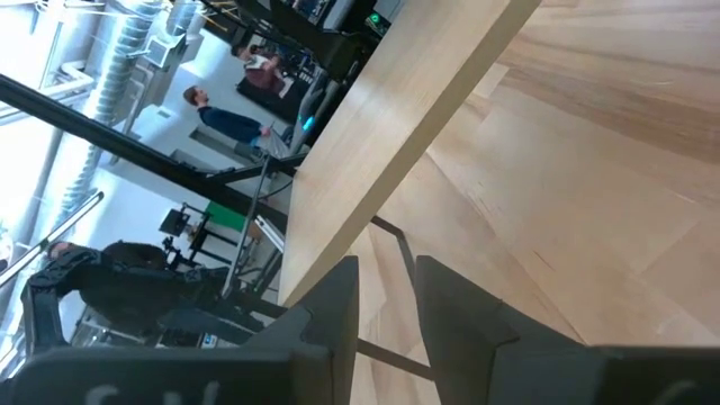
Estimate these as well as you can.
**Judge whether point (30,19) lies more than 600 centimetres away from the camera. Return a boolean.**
false

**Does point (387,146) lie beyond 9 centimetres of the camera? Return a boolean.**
true

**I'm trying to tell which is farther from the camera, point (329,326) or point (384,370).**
point (384,370)

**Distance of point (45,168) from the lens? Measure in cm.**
around 361 centimetres

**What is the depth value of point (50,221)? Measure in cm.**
around 379 centimetres

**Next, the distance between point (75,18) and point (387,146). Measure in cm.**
around 445 centimetres

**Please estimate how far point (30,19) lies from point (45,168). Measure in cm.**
around 136 centimetres

